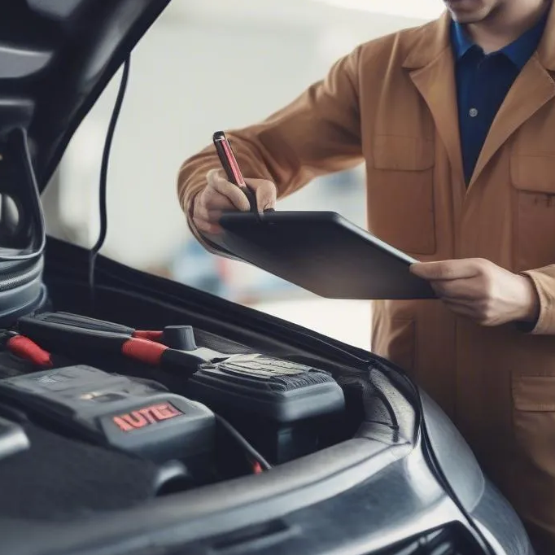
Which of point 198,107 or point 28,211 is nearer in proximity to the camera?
point 28,211

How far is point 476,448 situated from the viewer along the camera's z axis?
50.8 inches

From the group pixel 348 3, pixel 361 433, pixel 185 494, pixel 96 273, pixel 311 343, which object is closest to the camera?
pixel 185 494

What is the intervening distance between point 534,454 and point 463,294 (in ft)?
0.95

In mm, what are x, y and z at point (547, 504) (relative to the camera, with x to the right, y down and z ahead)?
(340, 285, 1240)

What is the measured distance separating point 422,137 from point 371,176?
10cm

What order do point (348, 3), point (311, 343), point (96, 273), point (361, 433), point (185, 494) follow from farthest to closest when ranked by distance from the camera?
point (348, 3) → point (96, 273) → point (311, 343) → point (361, 433) → point (185, 494)

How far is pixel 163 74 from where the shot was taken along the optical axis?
730 centimetres

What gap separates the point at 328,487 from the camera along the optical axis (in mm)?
867

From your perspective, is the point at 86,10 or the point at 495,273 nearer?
the point at 495,273

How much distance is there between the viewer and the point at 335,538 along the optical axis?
810 millimetres

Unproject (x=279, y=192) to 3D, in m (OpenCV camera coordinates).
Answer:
(0.00, -0.13, 1.52)

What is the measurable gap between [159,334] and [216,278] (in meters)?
5.94

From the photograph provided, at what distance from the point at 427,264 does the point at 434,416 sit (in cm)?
17

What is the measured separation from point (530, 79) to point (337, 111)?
12.6 inches

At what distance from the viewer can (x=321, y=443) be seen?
107 cm

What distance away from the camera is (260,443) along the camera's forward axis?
99 cm

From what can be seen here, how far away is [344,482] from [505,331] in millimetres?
450

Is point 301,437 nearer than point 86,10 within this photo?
Yes

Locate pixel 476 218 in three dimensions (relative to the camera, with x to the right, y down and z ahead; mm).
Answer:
(266, -79, 1296)

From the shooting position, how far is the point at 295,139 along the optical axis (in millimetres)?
1497

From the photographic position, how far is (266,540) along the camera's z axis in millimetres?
777

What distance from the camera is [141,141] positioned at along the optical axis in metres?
7.33
